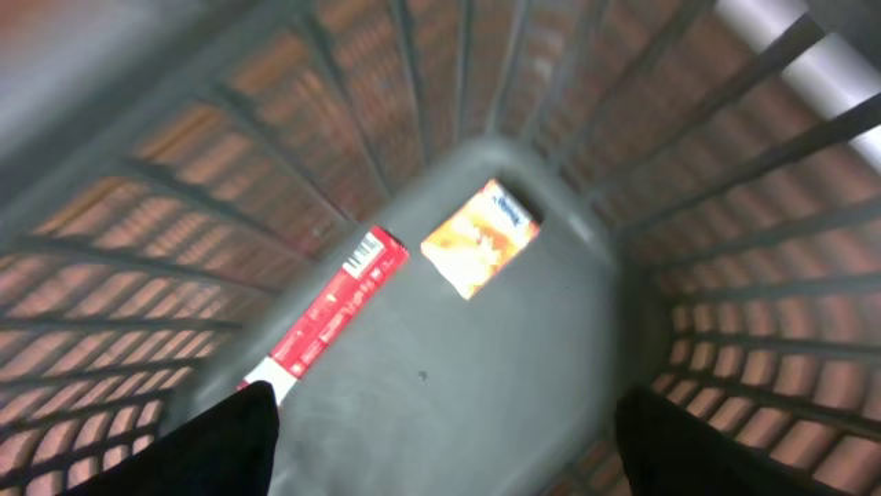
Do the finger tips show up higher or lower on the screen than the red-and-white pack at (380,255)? lower
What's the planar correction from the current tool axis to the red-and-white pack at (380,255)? 4.8 centimetres to the left and 8.4 centimetres down
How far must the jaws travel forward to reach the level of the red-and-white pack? 23.5 centimetres
